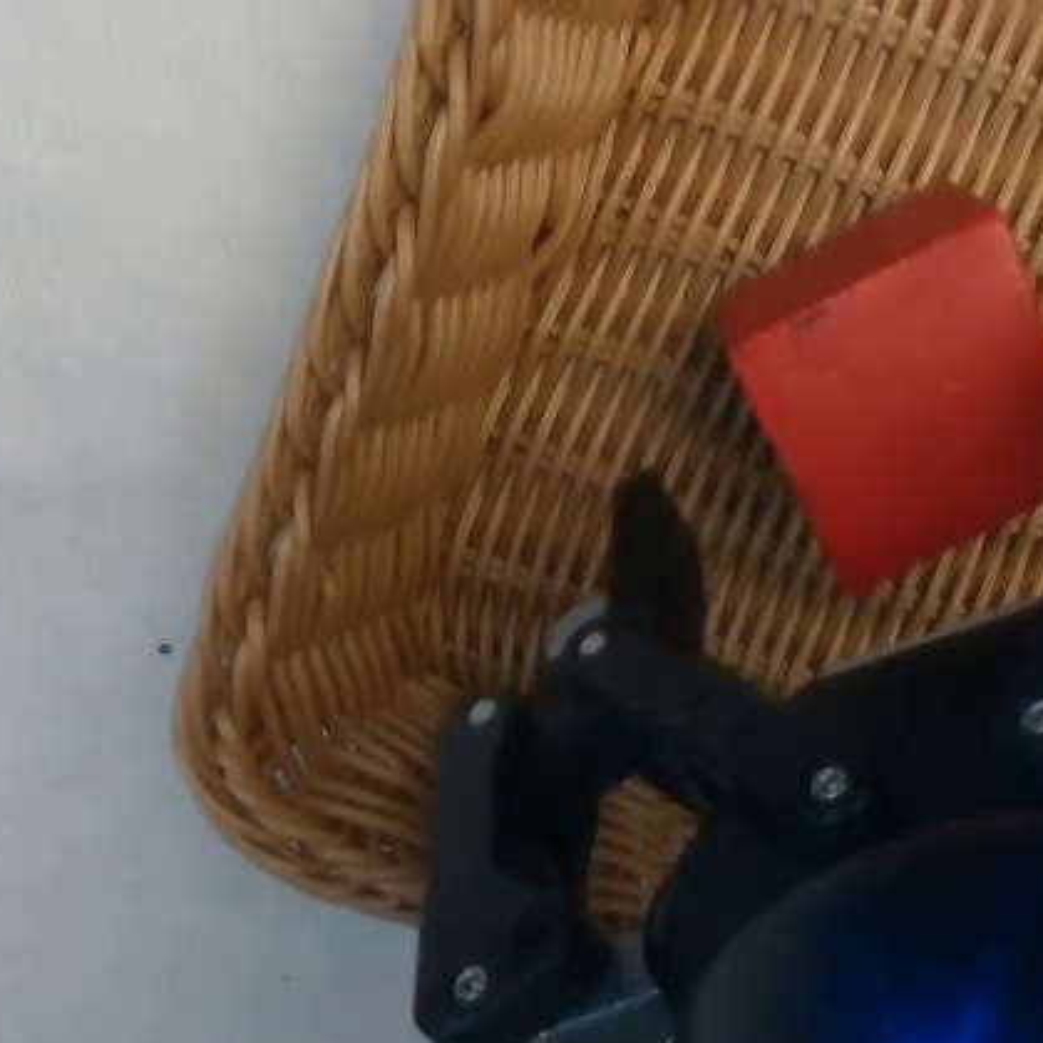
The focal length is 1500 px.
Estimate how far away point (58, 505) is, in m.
0.318
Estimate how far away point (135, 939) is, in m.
0.358
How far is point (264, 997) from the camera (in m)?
0.366
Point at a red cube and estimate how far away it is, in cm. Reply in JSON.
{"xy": [910, 378], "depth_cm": 25.5}
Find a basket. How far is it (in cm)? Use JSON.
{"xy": [356, 473], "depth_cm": 26.8}
